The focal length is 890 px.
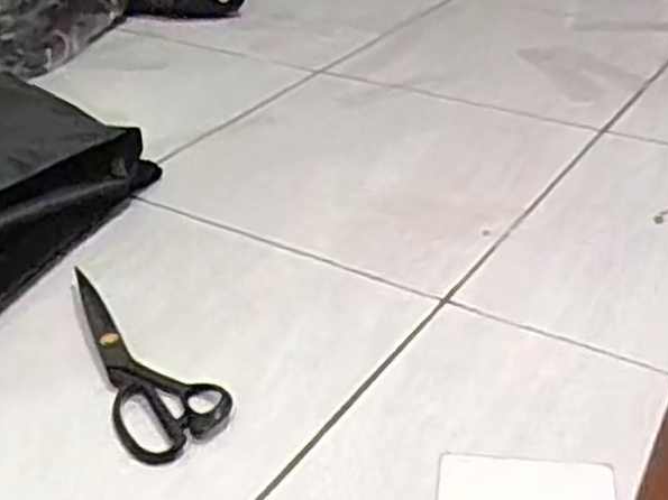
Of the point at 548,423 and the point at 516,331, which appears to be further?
the point at 516,331

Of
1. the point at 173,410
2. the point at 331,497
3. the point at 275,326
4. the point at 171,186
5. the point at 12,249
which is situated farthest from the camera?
the point at 171,186

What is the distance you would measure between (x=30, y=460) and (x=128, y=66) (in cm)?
79.1

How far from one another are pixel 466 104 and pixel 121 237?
19.15 inches

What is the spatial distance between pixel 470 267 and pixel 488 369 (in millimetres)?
143

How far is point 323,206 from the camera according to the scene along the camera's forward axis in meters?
0.919

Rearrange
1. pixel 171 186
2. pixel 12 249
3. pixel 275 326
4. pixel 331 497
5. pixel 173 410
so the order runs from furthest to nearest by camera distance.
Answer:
pixel 171 186, pixel 12 249, pixel 275 326, pixel 173 410, pixel 331 497

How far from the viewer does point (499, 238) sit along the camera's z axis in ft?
2.763

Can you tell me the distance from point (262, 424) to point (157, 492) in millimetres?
93

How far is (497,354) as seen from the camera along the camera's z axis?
69.4 cm

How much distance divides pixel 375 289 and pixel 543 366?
0.551ft

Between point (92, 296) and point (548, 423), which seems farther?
point (92, 296)

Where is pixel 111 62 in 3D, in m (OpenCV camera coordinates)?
(-0.318, -0.269, 1.273)

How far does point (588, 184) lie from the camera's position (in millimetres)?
913

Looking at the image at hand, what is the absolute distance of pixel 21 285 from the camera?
80.2 centimetres

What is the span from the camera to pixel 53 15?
1197 millimetres

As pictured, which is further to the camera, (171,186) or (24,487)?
(171,186)

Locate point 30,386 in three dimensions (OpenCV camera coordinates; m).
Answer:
(-0.229, 0.103, 0.674)

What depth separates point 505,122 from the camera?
3.542ft

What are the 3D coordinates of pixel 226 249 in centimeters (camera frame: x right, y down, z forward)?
(-10.1, -0.1, 83.1)

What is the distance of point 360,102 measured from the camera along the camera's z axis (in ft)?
3.703

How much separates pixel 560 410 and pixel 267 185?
0.414 meters

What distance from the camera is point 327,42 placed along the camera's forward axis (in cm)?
131.0
